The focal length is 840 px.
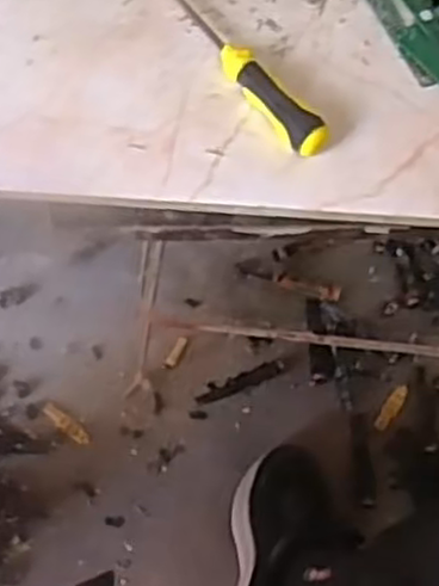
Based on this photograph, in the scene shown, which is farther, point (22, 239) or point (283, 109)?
point (22, 239)

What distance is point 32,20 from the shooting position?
521 millimetres

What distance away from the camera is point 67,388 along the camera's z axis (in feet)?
2.855

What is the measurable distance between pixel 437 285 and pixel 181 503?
37.4 centimetres

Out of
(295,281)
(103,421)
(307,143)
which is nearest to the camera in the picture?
(307,143)

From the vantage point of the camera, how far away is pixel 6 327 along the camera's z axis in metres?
0.896

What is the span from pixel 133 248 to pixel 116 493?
0.275 meters

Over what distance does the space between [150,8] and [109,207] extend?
13.4cm

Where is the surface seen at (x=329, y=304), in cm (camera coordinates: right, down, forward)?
(11.9, 1.6, 94.4)

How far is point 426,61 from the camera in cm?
53.5

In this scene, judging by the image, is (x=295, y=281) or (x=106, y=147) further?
(x=295, y=281)

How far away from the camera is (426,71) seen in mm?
533

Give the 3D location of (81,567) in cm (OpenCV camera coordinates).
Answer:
(-13.3, 26.7, 77.9)

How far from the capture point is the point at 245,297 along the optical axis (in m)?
0.941

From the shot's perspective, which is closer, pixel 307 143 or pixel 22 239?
pixel 307 143

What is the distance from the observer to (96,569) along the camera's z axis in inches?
30.81

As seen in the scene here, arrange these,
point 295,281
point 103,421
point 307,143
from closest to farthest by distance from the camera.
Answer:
point 307,143, point 103,421, point 295,281

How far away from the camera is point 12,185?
47.3 cm

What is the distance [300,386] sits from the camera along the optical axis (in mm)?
895

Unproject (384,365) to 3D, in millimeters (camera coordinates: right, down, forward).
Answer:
(175, 81, 921)

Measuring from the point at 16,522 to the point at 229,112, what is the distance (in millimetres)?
479

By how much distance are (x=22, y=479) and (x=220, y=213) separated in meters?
0.444

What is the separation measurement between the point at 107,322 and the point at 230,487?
225 millimetres
